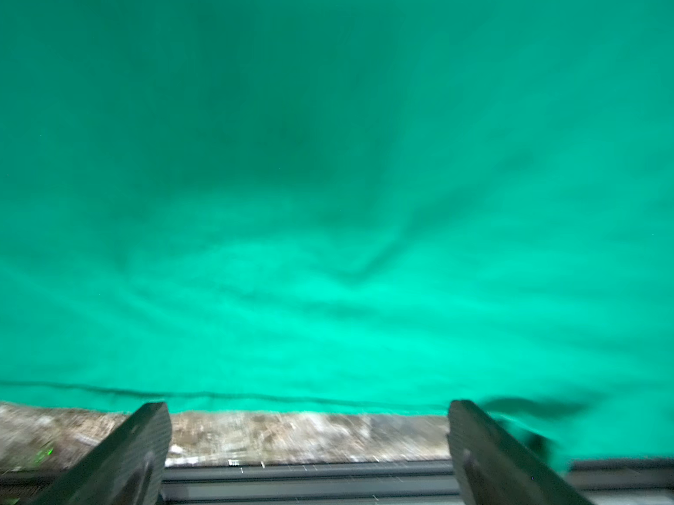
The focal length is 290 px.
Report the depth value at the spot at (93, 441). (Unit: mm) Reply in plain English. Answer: Along the camera's viewing axis, the spot at (93, 441) is 182 mm out.
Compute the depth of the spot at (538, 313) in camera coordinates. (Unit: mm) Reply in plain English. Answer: The distance between the lens and the spot at (538, 313) is 152 mm.
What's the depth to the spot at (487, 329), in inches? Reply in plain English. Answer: In this image, the depth of the spot at (487, 329) is roughly 6.1 in.
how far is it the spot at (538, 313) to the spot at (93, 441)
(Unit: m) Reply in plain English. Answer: The actual distance between the spot at (538, 313) and the spot at (93, 441) is close to 0.279 m.
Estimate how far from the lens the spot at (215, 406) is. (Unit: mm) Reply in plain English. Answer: The camera sees the spot at (215, 406) at a depth of 170 mm.
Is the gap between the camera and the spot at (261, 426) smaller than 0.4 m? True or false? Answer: True
